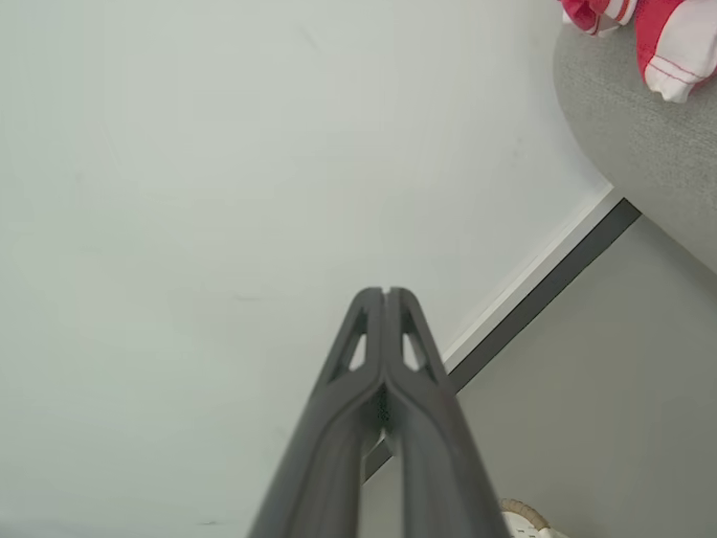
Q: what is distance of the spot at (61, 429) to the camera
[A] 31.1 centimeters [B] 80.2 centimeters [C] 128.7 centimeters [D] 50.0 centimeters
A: [B]
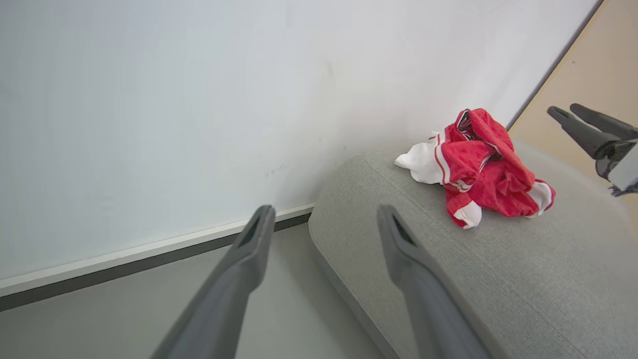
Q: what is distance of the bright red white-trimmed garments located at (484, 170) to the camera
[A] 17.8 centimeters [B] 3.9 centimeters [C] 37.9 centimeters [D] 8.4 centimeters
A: [C]
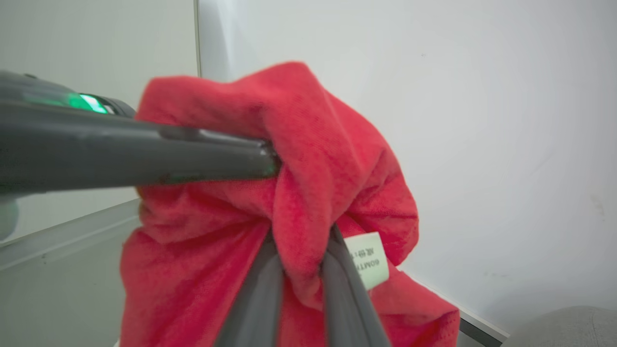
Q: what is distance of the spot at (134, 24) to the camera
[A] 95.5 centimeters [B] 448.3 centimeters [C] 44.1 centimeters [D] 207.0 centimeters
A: [C]
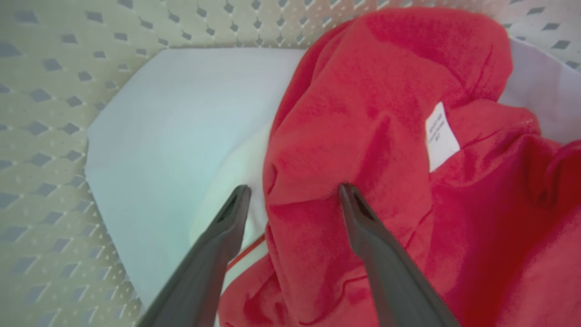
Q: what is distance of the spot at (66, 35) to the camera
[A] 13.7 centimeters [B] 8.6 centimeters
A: [B]
